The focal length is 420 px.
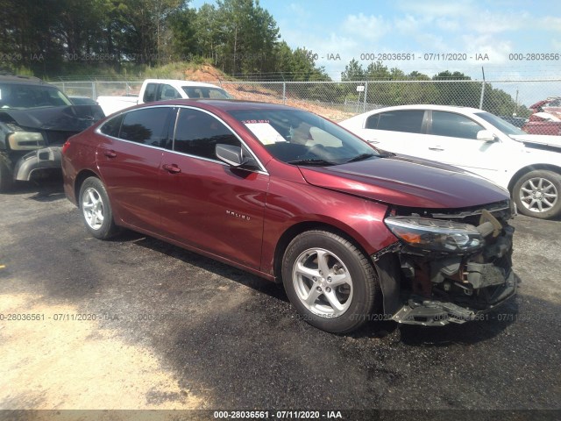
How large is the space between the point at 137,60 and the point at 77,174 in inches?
1909

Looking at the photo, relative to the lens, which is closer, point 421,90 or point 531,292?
point 531,292

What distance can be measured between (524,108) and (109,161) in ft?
37.4

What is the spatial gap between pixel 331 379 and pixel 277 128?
212cm

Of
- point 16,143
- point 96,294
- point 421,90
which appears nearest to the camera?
point 96,294

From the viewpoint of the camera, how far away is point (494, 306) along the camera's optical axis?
2.84 meters

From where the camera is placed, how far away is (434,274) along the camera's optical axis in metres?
2.68

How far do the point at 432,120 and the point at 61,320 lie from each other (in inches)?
243

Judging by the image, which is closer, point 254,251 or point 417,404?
point 417,404

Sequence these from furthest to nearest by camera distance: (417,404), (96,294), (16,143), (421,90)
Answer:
(421,90)
(16,143)
(96,294)
(417,404)

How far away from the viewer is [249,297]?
361cm

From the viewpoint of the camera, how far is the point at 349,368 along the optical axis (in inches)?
104

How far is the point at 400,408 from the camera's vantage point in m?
2.32

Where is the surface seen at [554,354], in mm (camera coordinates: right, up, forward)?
(1859, -979, 2855)

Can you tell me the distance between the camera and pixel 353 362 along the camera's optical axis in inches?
107

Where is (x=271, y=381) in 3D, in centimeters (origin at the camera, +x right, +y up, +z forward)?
(-6, -102, 252)

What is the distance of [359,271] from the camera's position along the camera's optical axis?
2768 mm

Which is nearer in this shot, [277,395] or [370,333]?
[277,395]

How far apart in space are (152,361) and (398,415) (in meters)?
1.52

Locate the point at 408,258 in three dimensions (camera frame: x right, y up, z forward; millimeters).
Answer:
(819, -305, 2684)

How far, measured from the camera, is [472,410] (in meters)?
2.31

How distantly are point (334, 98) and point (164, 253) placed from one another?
14123 mm

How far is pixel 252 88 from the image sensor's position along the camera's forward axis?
81.6ft
